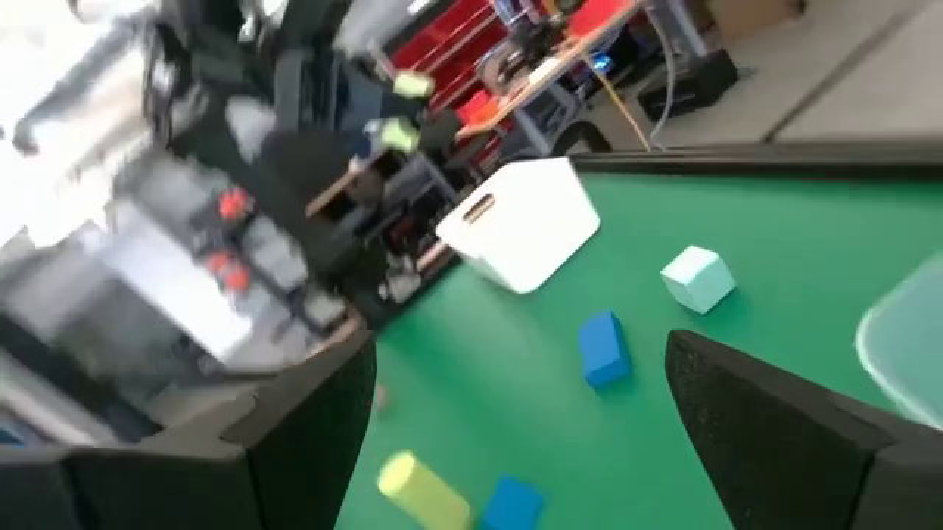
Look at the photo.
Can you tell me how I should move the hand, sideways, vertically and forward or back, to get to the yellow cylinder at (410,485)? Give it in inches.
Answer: That's 1.9 in left, 6.7 in down and 5.0 in forward.
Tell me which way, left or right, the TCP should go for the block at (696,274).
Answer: Right, that's it.
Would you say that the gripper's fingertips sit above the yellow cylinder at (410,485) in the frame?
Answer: Yes.
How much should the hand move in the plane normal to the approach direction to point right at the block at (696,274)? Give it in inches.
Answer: To line the gripper up with the block at (696,274) in its own frame, it should move 5.3 in right and 2.2 in down.
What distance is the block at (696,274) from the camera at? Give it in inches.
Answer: Looks like 12.1 in.
